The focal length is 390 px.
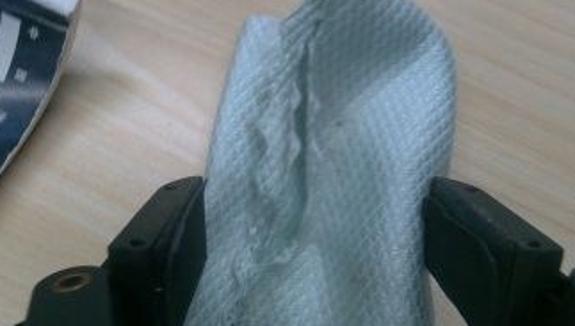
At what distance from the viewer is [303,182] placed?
0.098m

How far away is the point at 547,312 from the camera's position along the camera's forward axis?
65mm

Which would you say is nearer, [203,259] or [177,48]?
[203,259]

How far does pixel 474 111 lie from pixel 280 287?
9.4 centimetres

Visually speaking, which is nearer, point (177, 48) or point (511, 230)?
point (511, 230)

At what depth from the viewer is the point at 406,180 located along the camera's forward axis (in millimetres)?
96

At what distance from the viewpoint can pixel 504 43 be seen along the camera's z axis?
14.4cm

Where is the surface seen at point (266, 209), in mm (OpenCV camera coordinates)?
(-5, 11, 96)

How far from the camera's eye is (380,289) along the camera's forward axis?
0.088 meters

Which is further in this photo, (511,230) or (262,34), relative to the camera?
(262,34)

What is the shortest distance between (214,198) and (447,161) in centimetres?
6.1

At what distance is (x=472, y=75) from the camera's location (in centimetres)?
13.9

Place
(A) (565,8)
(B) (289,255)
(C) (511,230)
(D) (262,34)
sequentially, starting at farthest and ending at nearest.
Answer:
(A) (565,8) > (D) (262,34) > (B) (289,255) > (C) (511,230)

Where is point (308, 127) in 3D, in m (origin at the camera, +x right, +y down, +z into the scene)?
(0.006, -0.009, 0.101)

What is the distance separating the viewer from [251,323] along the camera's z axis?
87 millimetres

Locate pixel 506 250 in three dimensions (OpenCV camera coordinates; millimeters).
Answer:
(37, 15, 66)

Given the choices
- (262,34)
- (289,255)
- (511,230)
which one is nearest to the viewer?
(511,230)

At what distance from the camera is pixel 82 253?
11.3cm

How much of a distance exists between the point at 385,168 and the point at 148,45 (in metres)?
0.090

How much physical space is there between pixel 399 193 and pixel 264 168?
34mm

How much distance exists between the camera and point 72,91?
125mm

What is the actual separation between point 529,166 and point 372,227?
0.246ft
